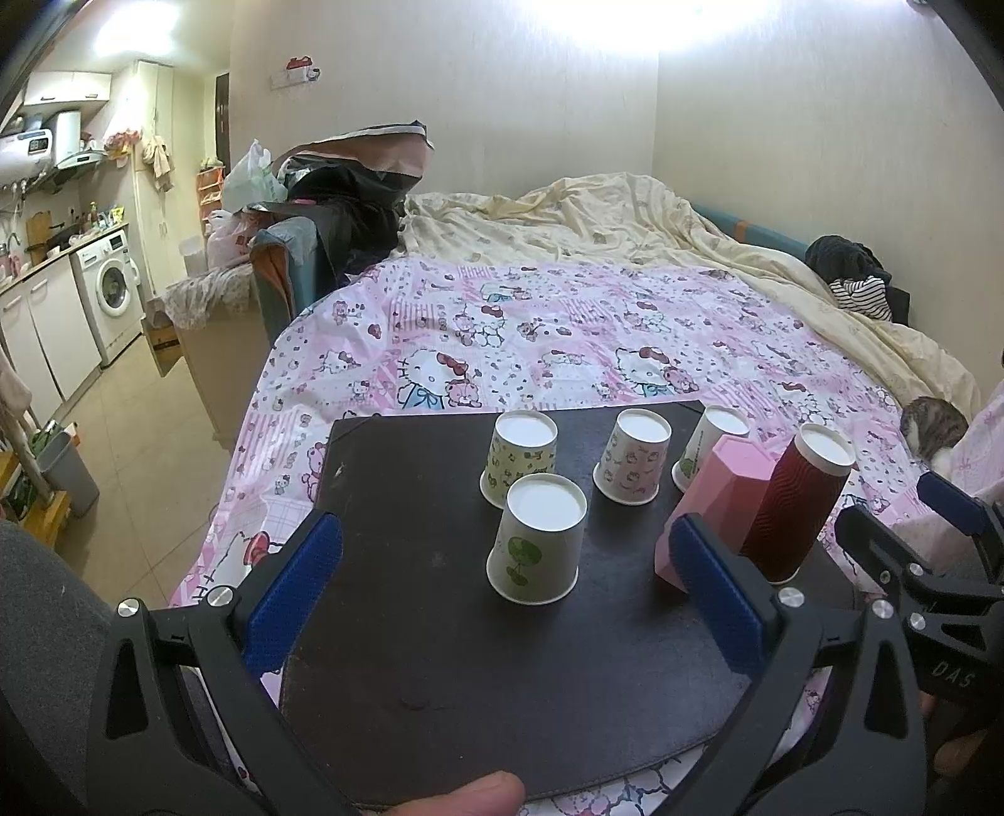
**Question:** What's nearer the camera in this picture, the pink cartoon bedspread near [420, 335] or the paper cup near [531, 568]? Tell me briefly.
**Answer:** The paper cup is closer.

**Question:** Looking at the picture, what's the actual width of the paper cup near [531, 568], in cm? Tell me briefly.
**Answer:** I'd put it at 5.6 cm.

